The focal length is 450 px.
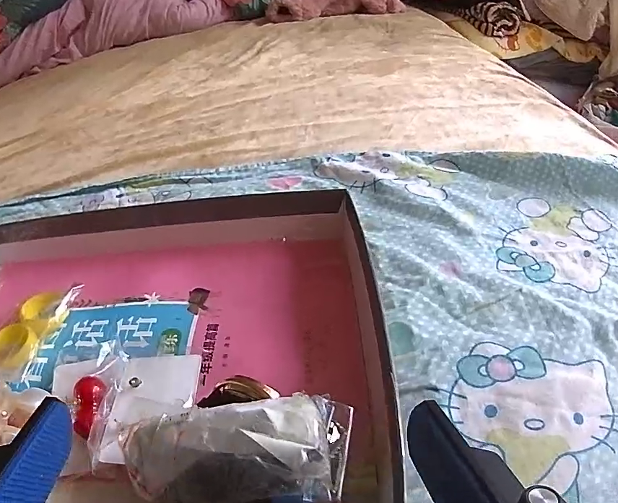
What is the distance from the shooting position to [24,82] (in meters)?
1.092

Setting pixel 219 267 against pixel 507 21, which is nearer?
pixel 219 267

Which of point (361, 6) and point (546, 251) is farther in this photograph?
point (361, 6)

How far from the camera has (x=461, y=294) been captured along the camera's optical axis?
0.847 feet

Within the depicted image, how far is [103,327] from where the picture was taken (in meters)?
0.248

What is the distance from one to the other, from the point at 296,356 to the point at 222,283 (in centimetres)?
7.9

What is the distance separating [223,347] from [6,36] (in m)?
1.415

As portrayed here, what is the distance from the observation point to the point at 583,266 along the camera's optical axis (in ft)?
0.913

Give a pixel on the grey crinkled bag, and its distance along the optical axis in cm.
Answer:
(237, 454), 13.0 cm

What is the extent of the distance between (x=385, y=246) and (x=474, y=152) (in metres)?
0.164

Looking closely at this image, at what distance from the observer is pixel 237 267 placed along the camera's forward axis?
0.294 meters

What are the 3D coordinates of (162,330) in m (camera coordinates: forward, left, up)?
(0.243, 0.084, -0.045)

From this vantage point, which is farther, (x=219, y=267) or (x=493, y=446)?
(x=219, y=267)

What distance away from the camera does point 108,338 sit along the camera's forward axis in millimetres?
238

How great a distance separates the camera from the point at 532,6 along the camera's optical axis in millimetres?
1241

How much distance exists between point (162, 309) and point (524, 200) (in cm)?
30.1

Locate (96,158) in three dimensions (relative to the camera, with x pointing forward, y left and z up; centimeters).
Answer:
(48.2, 25.1, 11.6)

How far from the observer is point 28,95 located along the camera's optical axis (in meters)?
0.900
